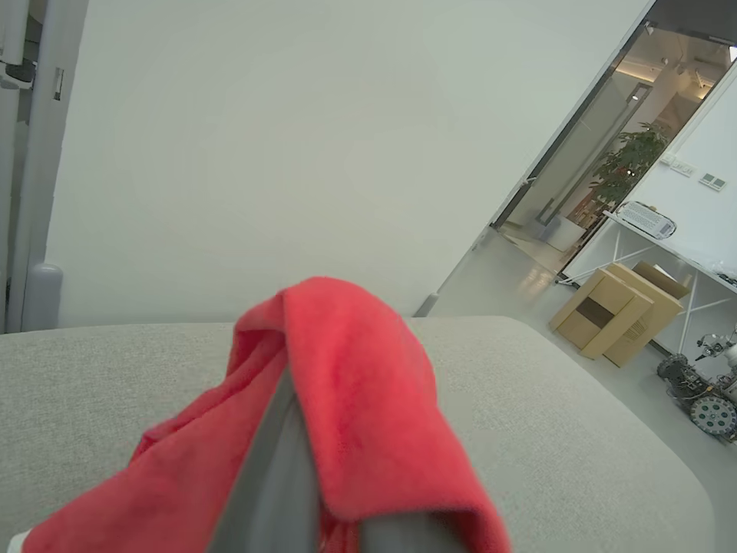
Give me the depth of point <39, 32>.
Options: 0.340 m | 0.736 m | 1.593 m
0.340 m
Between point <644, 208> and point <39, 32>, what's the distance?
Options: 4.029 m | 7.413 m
4.029 m
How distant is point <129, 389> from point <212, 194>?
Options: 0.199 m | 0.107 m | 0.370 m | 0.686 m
0.370 m
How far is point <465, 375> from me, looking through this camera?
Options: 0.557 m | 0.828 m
0.557 m
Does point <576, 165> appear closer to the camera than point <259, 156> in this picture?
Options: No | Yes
No
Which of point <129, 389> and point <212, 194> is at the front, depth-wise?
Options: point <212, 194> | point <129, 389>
point <129, 389>
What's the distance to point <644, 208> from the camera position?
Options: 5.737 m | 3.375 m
3.375 m
